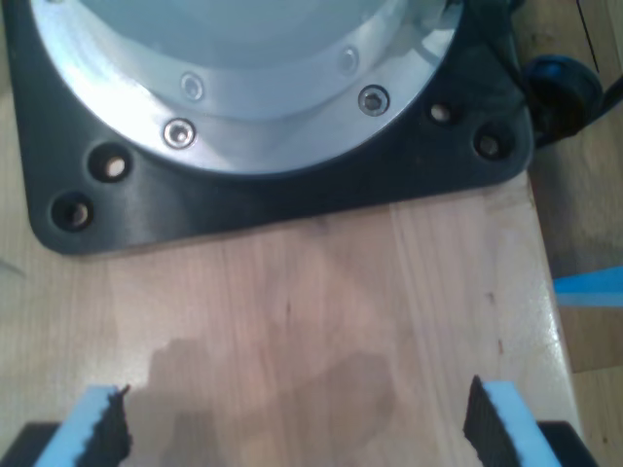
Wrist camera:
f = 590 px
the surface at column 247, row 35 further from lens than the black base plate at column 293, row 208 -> no
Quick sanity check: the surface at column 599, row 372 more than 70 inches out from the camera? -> no
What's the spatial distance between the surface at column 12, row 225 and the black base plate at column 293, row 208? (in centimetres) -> Close to 8.2 centimetres.
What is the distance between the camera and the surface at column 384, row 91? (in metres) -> 0.149 metres or so.
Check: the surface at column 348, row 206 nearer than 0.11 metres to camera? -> no
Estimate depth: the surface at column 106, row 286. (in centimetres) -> Somewhere near 17.2 centimetres.
